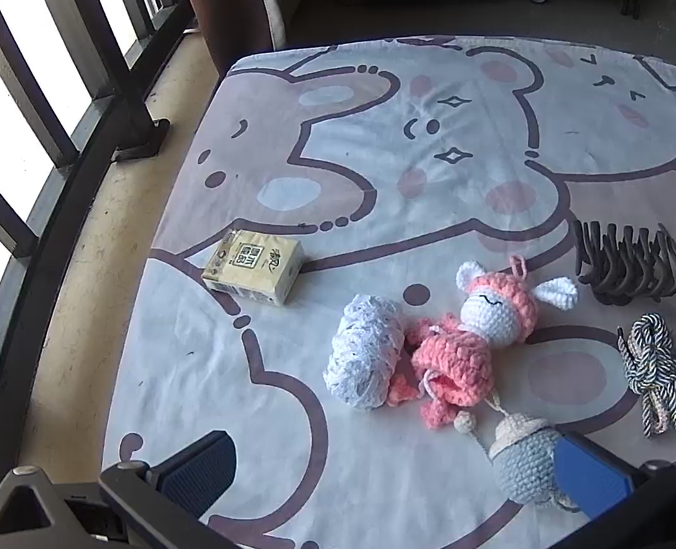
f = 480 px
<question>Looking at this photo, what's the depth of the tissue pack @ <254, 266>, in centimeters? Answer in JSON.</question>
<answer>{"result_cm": 39.7}</answer>
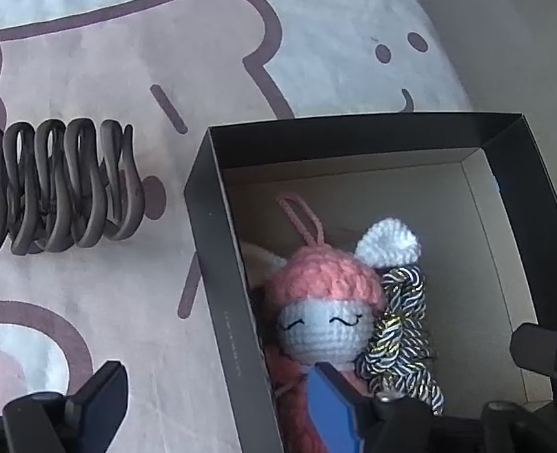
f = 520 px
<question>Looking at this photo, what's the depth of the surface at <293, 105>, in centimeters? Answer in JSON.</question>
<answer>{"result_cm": 31.9}</answer>
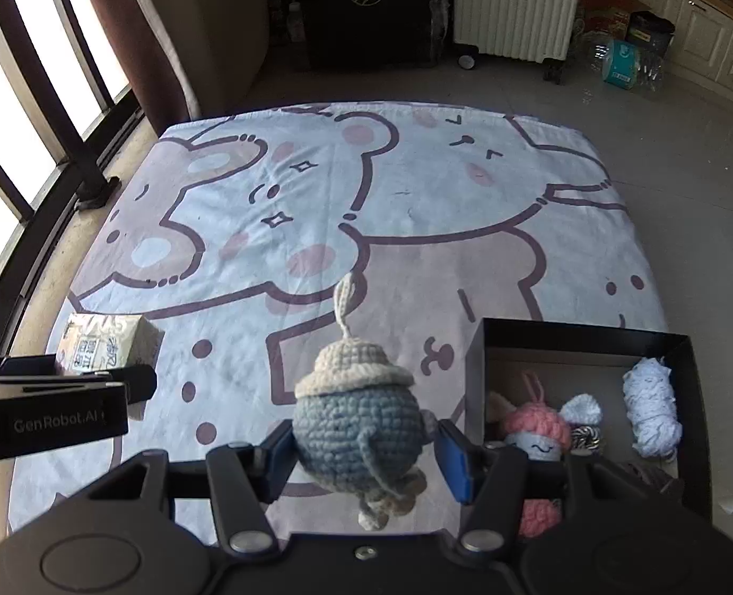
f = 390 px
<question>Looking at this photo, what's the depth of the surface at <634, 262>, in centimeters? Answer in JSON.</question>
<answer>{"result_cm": 39.1}</answer>
